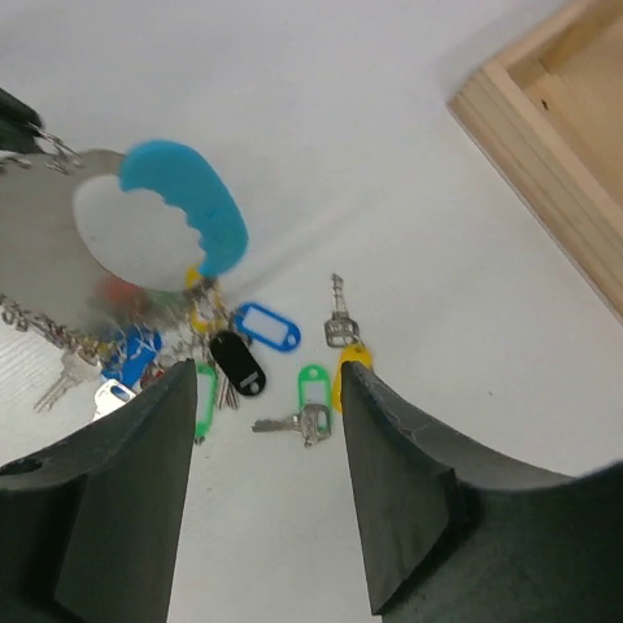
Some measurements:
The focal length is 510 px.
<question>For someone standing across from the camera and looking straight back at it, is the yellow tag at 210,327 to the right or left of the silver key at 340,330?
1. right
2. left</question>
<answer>1</answer>
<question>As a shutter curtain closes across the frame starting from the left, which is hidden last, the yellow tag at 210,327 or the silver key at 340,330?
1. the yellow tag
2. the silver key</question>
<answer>2</answer>
